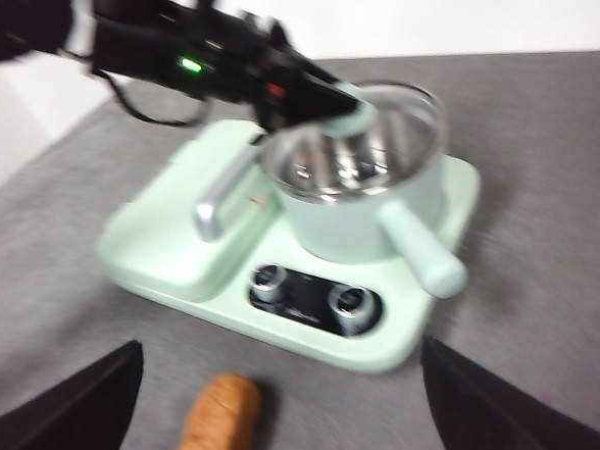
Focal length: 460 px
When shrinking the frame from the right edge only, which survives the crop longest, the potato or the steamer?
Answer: the potato
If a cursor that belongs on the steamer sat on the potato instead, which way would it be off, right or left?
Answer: left
